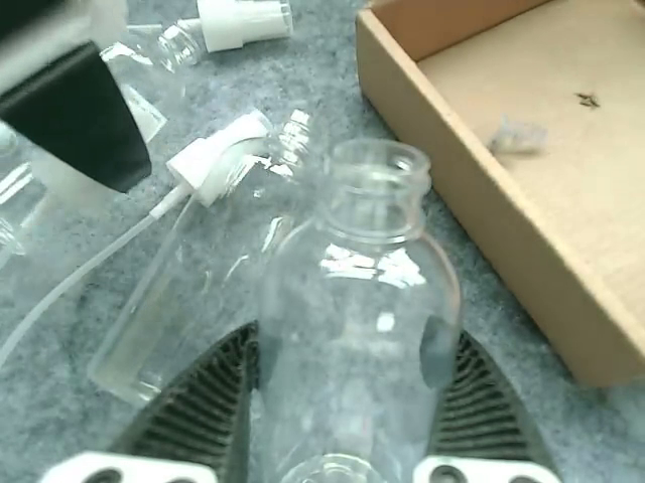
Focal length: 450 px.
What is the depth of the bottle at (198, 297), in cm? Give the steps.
Physical size ≈ 13.3 cm
Opposite edges: (134, 404), (308, 117)
Size in pixels = √((308 − 134)² + (404 − 117)²) = 336 px
Depth = focal length × physical size / size in pixels = 450 × 13.3 / 336 = 17.8 cm
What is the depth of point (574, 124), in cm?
19.3
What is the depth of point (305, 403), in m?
0.107
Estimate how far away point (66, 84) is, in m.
0.091
